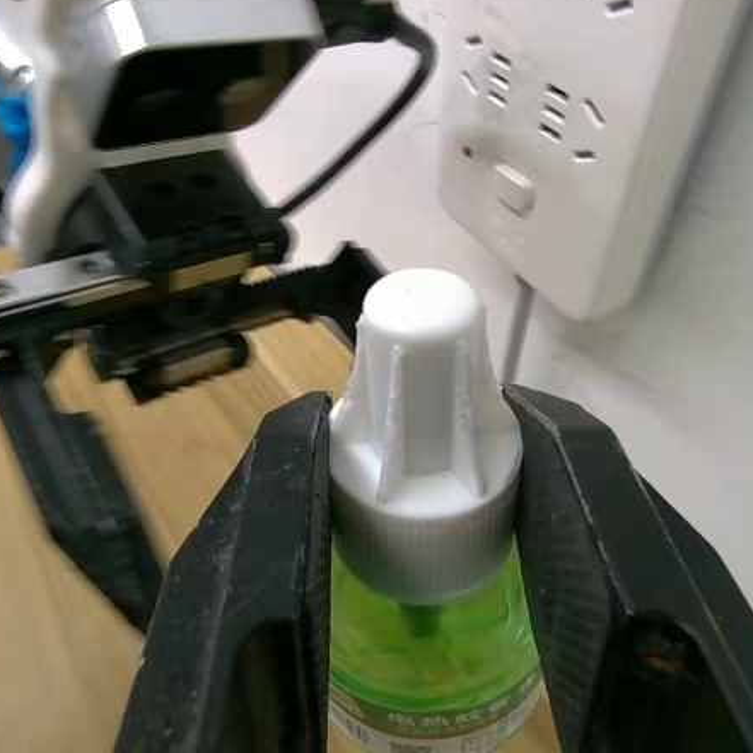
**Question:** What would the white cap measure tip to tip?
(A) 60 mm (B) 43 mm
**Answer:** B

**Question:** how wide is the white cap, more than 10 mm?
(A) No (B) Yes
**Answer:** B

